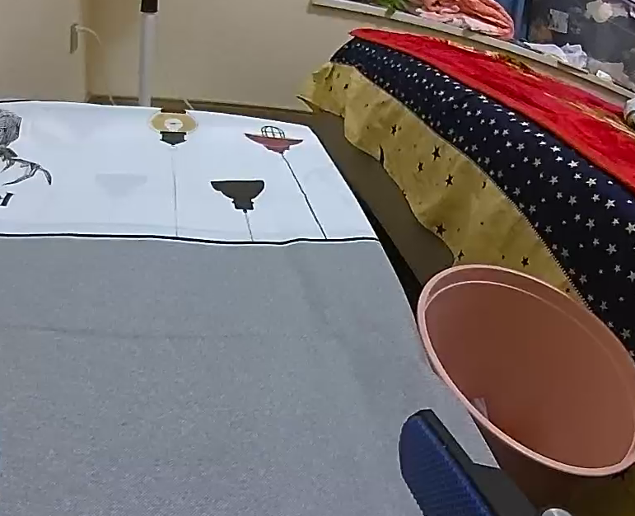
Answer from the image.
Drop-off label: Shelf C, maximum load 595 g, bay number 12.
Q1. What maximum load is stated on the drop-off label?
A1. 595 g

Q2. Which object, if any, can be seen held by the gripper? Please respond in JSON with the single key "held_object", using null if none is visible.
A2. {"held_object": null}

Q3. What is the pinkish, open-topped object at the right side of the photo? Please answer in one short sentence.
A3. It is a plastic bin.

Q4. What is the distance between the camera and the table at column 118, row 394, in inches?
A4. 10.6 inches

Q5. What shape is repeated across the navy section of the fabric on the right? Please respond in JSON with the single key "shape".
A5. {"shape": "star"}

